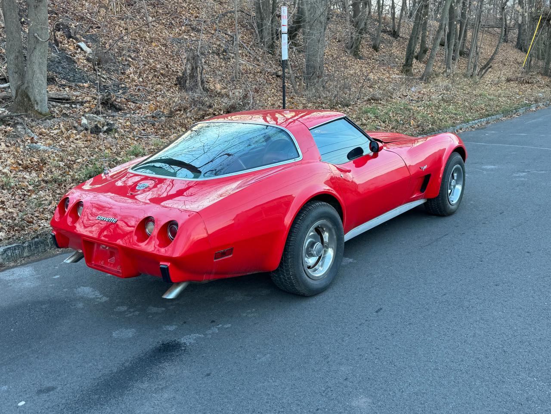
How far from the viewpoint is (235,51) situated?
1491cm

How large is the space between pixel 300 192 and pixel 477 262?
6.28ft

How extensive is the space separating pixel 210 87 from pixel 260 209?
9.76 meters

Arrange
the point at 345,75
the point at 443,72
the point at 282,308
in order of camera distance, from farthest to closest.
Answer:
1. the point at 443,72
2. the point at 345,75
3. the point at 282,308

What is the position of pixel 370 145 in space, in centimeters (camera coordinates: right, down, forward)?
(92, -59, 461)

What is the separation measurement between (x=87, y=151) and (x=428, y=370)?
22.2 ft

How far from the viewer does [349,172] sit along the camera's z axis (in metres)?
4.26

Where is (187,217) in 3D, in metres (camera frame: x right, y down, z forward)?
(-0.58, 0.07, 3.11)

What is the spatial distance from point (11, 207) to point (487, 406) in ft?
18.2

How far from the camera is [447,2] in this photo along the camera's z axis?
18312 millimetres

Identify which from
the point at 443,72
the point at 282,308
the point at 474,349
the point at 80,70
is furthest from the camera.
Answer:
the point at 443,72

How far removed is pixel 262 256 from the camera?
3.45 m

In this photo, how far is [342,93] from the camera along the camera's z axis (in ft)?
45.2

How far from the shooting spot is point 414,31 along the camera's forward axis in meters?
24.1

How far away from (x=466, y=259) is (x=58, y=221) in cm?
359

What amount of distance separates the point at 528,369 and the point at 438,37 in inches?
753

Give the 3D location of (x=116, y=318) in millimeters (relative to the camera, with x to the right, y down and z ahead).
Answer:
(-1226, 860, 3688)

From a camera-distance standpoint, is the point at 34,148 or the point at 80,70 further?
the point at 80,70

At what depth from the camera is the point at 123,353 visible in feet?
10.5

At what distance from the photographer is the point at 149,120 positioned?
10.3 meters

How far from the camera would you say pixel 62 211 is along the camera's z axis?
386 centimetres

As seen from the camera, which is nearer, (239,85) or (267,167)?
(267,167)

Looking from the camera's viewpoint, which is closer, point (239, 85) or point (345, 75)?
point (239, 85)
